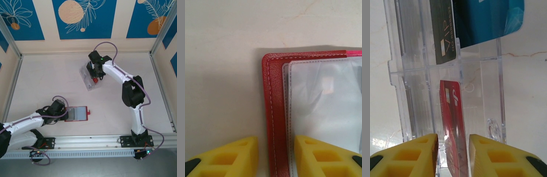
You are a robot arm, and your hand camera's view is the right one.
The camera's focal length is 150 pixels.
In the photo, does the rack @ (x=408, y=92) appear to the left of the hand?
yes
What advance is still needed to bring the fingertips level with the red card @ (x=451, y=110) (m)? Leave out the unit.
0.016
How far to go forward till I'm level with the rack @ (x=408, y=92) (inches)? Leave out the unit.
3.6
